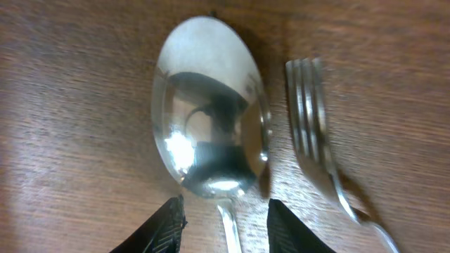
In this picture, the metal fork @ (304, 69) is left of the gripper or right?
right
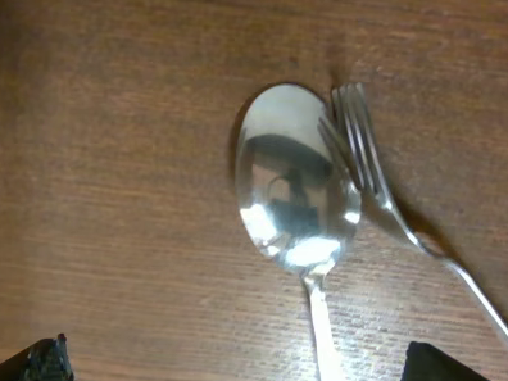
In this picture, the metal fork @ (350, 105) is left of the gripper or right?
right
